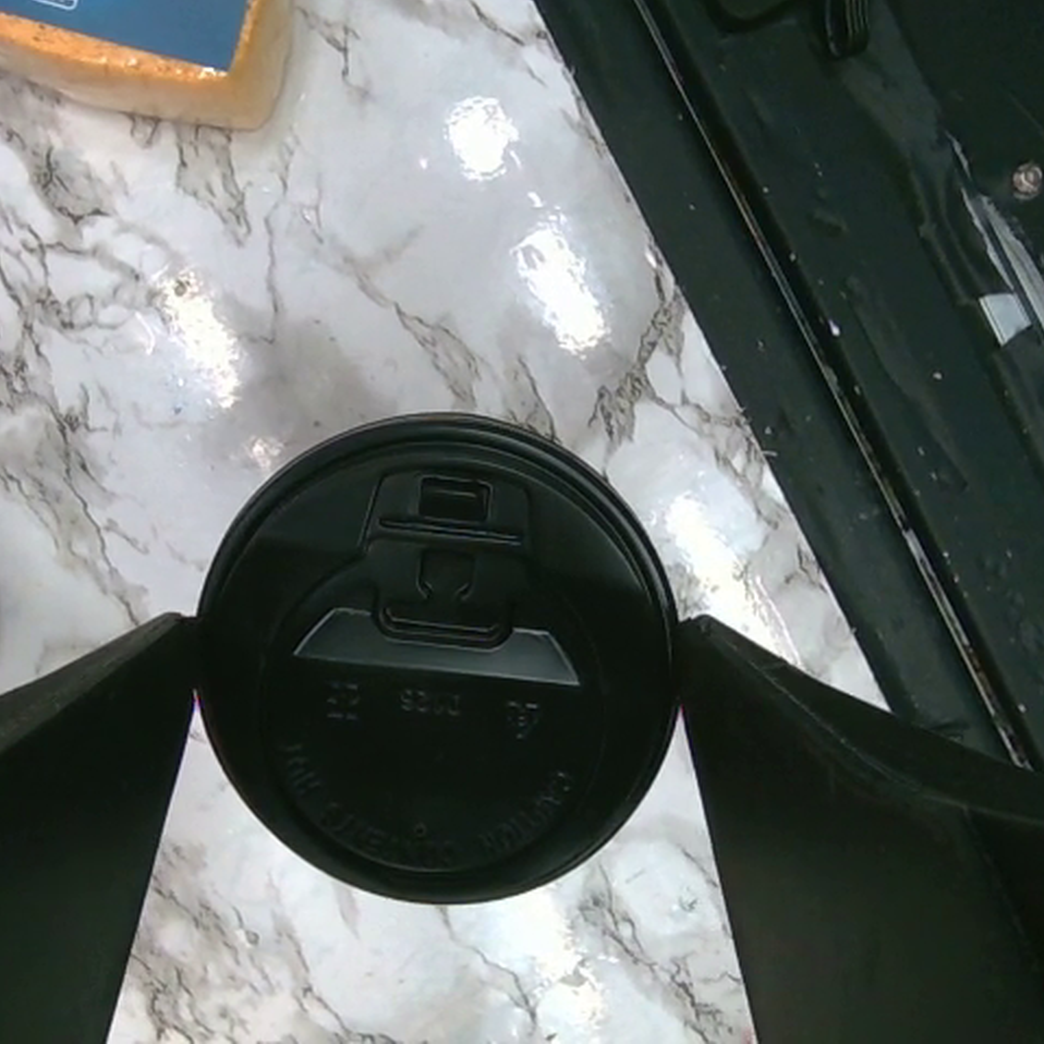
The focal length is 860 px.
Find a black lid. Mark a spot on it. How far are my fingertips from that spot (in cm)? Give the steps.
Where the fingertips would meet: at (435, 639), depth ≈ 14.9 cm
Black lid: at (439, 609), depth ≈ 14.4 cm
Ahead = object depth - fingertip depth = 14.4 - 14.9 = -0.5 cm
Right of the fingertips ≈ 0.1 cm
Down from the fingertips ≈ -0.6 cm
Total distance = √(ahead² + right² + down²) = √((-0.5)² + 0.1² + (-0.6)²) = 0.8 cm
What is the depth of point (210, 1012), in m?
0.27
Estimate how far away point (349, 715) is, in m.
0.15
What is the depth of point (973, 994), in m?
0.07
